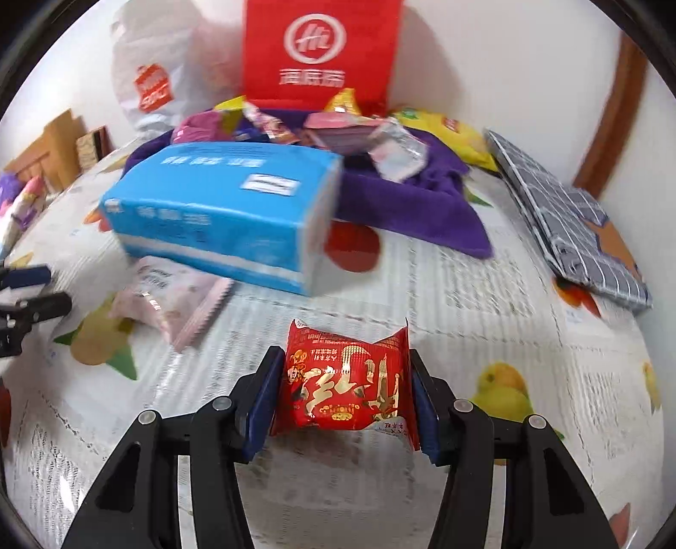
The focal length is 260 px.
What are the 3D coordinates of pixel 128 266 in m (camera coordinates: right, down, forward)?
(-0.158, -0.008, 0.152)

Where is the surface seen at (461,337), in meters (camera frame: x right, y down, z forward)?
(0.073, 0.037, 0.141)

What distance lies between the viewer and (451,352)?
0.438 ft

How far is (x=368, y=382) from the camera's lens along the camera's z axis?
0.087m

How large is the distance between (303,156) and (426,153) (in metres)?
0.149

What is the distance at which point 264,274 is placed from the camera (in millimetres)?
139

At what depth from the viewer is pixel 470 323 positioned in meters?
0.148

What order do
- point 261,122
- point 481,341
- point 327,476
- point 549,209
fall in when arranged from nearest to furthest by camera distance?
point 327,476, point 481,341, point 549,209, point 261,122

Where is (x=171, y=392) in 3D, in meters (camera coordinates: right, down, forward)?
(-0.082, 0.056, 0.100)

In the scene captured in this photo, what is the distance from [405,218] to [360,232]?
36mm

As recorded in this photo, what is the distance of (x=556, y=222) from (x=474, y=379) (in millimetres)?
211

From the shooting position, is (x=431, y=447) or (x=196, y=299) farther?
(x=196, y=299)

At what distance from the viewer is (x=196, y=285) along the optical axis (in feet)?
0.465

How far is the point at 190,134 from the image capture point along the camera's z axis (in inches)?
8.03

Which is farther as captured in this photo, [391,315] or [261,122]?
[261,122]

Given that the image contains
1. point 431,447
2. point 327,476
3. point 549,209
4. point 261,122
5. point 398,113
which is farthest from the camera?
point 398,113

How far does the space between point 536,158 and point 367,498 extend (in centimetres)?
60.9

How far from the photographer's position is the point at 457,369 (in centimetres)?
12.6

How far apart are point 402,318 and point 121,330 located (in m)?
0.173

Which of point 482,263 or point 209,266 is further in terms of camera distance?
point 482,263

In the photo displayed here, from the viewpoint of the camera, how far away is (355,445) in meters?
0.096

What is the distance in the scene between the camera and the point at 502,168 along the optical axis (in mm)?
306
